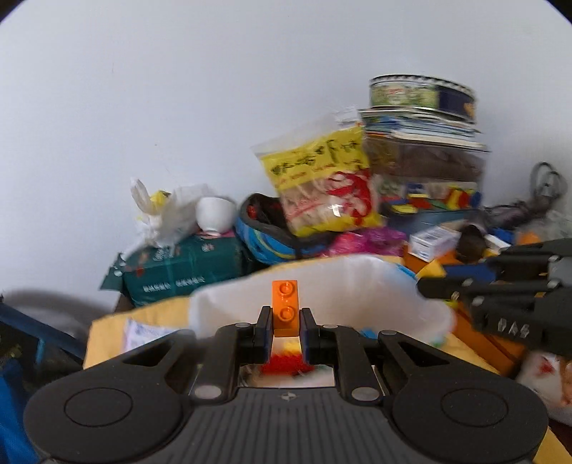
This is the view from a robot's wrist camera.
Depth difference? pixel (218, 115) vs. pixel (379, 106). Report lengths in millimetres.
77 millimetres

What's the camera depth reading for pixel (126, 157)? Report lengths in millimetres.
532 millimetres

Work out how far pixel (286, 92) is from the camera's viewpoint. Report lengths in millimetres.
554 millimetres

Tell me if pixel (324, 223) is beyond 200 millimetres from the camera.
yes

What distance is pixel (223, 95) from the camera at? Report lengths in millimetres.
529 millimetres

Let me check the distance from pixel (324, 223) to pixel (218, 115). Report lengths in millimetres.
356 millimetres

